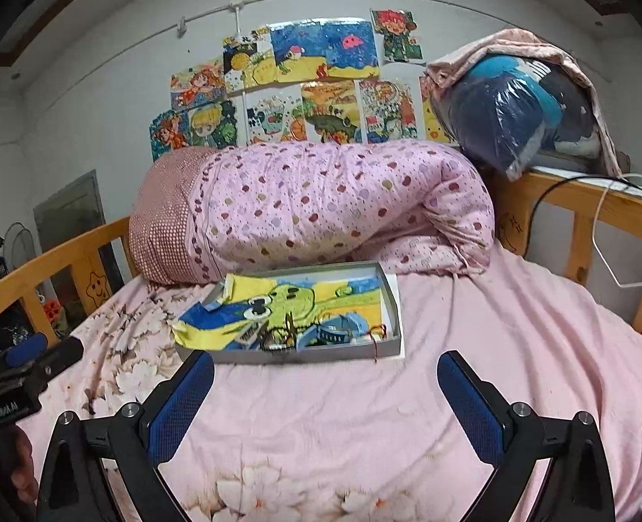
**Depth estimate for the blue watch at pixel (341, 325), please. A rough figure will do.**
36 centimetres.

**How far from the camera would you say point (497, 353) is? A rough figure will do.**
27 centimetres.

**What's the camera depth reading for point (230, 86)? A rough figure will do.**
104 centimetres.

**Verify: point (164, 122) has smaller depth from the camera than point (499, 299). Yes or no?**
No.

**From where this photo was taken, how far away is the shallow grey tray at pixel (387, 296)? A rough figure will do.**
45 centimetres.

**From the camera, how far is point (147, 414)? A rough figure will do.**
6 centimetres.

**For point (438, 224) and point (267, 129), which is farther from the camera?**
Point (267, 129).

